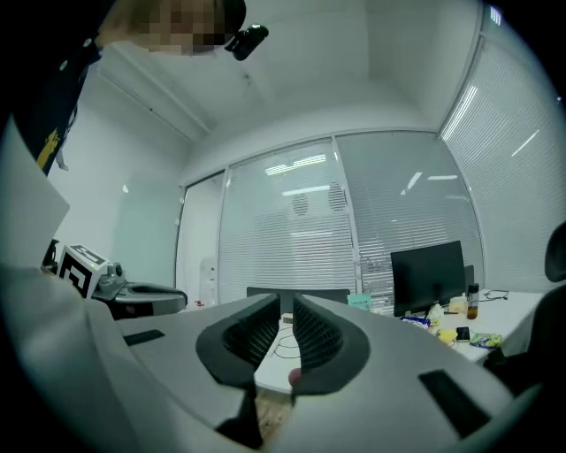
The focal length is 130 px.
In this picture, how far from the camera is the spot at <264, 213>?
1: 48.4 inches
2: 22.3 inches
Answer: 1
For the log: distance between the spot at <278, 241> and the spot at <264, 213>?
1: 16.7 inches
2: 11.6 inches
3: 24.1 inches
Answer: 2
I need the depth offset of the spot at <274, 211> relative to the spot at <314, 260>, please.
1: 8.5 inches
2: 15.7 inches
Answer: 1
